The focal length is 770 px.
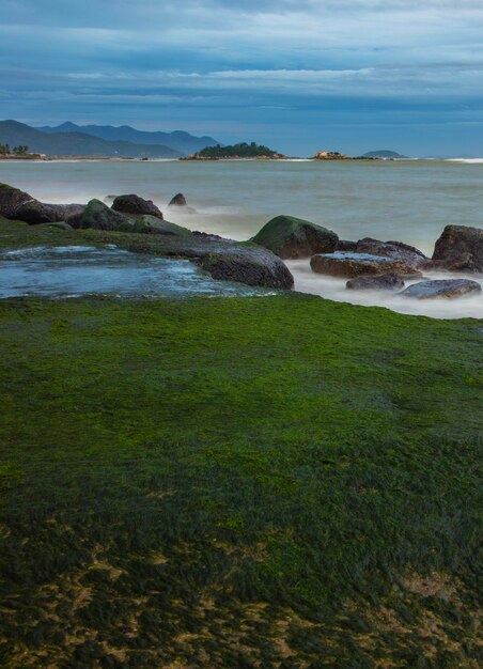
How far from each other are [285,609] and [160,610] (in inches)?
10.1

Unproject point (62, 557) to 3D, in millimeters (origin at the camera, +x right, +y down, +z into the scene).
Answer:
(-399, 497, 1717)

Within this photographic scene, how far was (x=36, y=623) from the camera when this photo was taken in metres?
1.51

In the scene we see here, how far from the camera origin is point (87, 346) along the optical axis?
339cm

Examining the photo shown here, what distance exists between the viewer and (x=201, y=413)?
2605 millimetres

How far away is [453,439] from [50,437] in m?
1.23

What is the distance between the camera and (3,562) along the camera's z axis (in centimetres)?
170

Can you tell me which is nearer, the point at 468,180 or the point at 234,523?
the point at 234,523

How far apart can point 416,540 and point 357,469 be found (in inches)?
14.0

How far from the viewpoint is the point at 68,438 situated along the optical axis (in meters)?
2.33

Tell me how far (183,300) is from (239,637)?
311cm

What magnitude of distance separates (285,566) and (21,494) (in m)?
0.72

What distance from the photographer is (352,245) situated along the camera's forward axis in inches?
444

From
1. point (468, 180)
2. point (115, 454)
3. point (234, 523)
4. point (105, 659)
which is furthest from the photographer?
point (468, 180)

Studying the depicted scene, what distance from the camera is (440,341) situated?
3.66 metres

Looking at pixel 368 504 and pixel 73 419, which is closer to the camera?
pixel 368 504

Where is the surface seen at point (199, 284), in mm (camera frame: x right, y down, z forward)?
(-279, -329, 5098)

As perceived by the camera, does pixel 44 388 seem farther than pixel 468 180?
No

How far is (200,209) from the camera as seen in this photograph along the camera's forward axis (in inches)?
784

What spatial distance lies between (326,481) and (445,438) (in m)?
0.51

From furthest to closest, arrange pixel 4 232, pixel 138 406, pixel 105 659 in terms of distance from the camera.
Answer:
pixel 4 232 → pixel 138 406 → pixel 105 659

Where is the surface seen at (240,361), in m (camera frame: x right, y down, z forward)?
(0.00, 0.11, 3.21)

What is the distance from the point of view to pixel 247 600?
162 centimetres
